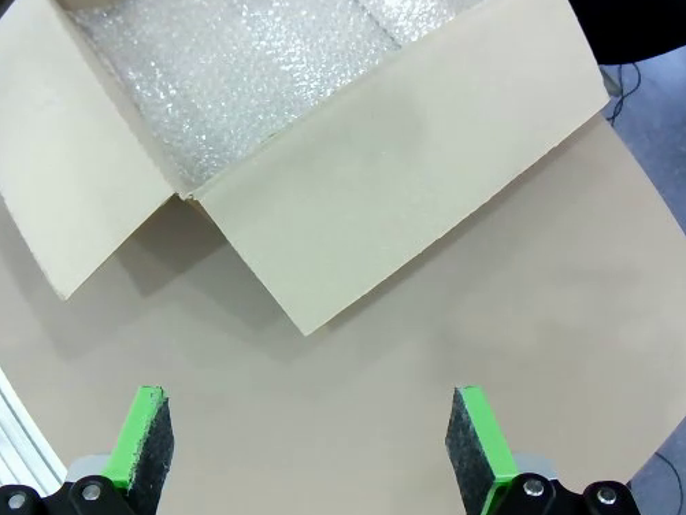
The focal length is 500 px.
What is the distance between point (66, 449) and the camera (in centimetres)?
37.1

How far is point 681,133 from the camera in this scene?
137.7 centimetres

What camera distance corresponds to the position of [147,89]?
15.74 inches

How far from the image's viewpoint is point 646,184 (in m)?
0.43

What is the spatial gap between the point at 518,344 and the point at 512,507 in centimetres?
33.4

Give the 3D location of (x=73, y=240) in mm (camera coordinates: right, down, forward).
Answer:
(-187, -14, 310)

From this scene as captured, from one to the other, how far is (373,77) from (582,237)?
9.29 inches

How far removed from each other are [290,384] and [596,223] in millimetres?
308

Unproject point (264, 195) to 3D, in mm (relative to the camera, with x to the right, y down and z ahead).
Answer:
(-53, -43, 337)

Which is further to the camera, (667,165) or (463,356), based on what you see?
(667,165)

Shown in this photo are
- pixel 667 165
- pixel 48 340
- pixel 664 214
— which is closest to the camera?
pixel 48 340

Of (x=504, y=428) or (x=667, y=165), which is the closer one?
(x=504, y=428)

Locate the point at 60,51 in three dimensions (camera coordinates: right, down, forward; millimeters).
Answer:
(-207, -157, 306)

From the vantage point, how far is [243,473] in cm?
37.7

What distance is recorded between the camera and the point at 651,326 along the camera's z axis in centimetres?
40.9

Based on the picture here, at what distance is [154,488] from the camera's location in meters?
0.11

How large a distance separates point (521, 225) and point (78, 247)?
1.160 ft

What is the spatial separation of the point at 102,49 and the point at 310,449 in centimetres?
40.9

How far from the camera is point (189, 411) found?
0.38 metres

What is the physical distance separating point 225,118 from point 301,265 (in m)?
0.15

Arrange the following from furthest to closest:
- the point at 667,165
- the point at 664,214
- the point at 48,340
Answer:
the point at 667,165 > the point at 664,214 > the point at 48,340

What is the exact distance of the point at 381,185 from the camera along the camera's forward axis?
14.12 inches

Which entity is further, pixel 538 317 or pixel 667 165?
pixel 667 165
